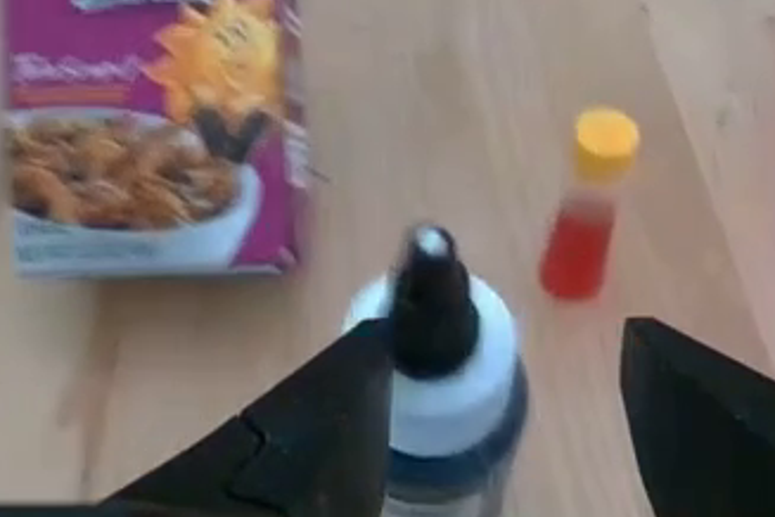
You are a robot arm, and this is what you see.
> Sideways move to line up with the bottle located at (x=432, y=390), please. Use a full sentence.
Lining my fingers up with the bottle located at (x=432, y=390) takes a sideways move of 1.0 centimetres left.
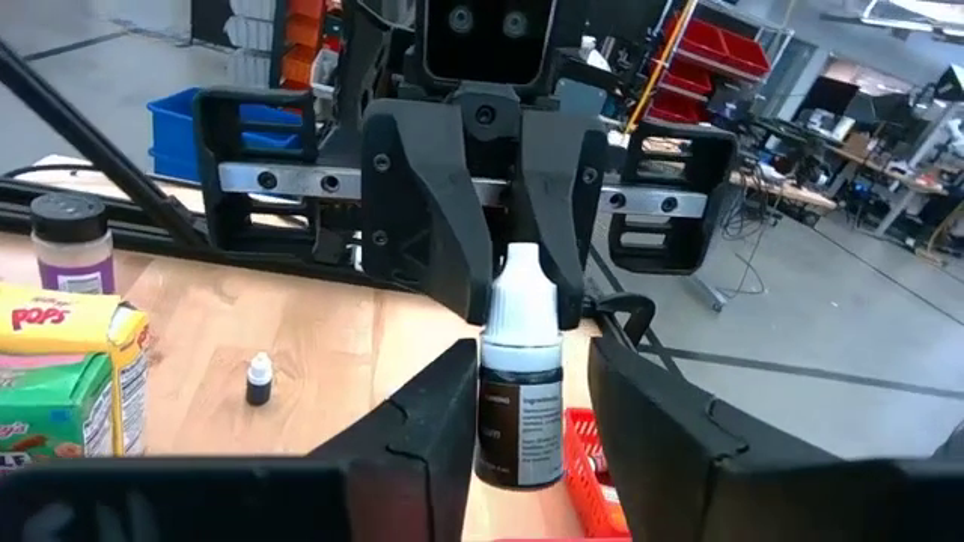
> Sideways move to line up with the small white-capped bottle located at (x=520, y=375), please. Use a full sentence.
Lining my fingers up with the small white-capped bottle located at (x=520, y=375) takes a sideways move of 0.3 centimetres left.
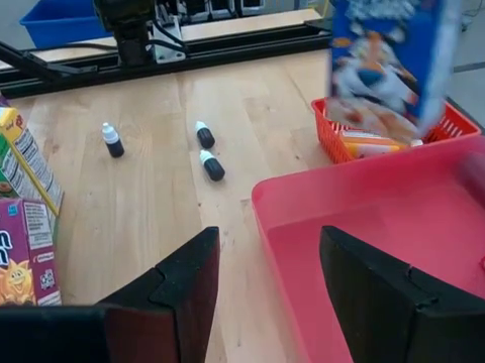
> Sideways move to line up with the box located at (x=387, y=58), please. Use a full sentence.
Lining my fingers up with the box takes a sideways move of 8.7 centimetres right.
